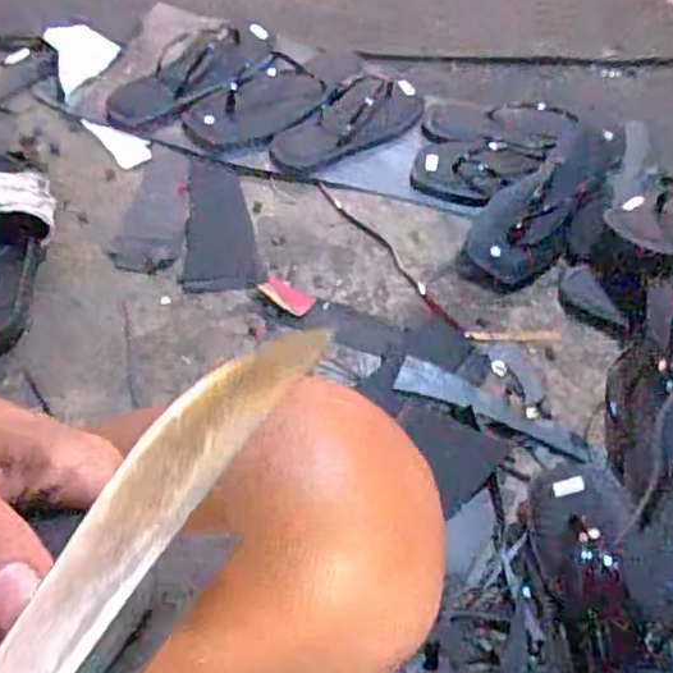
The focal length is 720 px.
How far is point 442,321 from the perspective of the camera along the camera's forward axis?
30.62 inches

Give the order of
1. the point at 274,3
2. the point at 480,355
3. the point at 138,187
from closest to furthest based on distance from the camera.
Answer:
the point at 480,355 < the point at 138,187 < the point at 274,3

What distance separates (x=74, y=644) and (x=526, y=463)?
1.888 feet

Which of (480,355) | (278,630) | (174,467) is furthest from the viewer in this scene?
(480,355)

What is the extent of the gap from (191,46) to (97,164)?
21.0 cm

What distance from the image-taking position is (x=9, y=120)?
2.904 ft

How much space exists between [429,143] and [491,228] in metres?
0.15

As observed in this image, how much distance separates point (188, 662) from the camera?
23.0cm

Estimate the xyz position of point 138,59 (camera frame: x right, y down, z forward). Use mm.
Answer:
(-257, -360, 945)

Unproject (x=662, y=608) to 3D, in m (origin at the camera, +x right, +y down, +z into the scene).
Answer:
(0.247, 0.206, 0.543)

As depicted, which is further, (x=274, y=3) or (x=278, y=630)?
(x=274, y=3)

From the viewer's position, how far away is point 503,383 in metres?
0.74

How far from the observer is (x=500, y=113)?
933 mm

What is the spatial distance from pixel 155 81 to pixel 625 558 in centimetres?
76.5

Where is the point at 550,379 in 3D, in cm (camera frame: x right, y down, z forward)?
(22.9, 4.6, 77.0)

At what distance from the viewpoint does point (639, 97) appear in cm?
103.5

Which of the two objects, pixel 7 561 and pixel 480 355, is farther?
pixel 480 355

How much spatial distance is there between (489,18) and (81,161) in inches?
40.05

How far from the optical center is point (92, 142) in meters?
0.88

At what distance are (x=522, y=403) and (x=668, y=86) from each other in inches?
24.28

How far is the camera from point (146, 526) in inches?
6.35

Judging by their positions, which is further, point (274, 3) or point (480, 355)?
point (274, 3)

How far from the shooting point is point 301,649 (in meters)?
0.24
